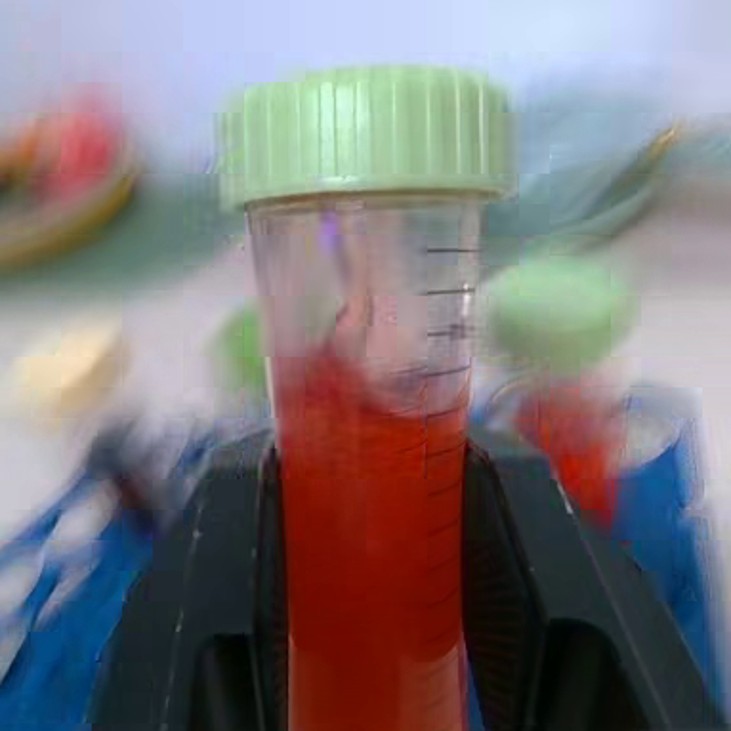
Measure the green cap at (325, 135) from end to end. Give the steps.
True size: about 2.9 cm
Endpoints: (217, 140), (507, 128)
Size in pixels = sqrt((507 - 217)^2 + (140 - 128)^2) = 290 px
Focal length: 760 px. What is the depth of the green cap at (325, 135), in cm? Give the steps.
Distance from the camera = focal length * true size / size in pixels = 760 * 2.9 / 290 = 7.6 cm
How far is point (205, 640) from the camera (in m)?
0.064
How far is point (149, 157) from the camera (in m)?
0.673
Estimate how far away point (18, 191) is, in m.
0.650
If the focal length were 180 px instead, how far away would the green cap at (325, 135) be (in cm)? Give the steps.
Distance from the camera = focal length * true size / size in pixels = 180 * 2.9 / 290 = 1.8 cm
